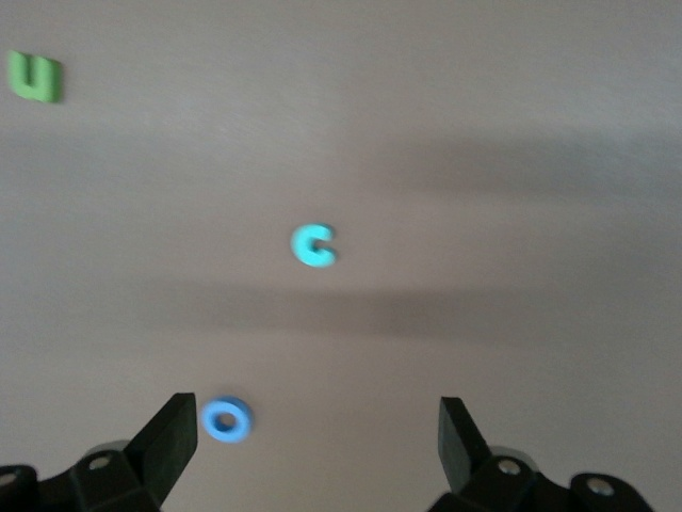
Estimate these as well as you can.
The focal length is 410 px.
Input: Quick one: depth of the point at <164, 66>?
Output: approximately 23.2 cm
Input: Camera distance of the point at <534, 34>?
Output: approximately 21.4 cm
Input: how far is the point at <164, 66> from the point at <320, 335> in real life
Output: approximately 18.4 cm
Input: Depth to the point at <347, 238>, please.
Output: approximately 25.1 cm
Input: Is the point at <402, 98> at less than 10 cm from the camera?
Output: no
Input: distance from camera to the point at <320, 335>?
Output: approximately 27.0 cm
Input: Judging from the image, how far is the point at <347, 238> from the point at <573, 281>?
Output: approximately 13.9 cm
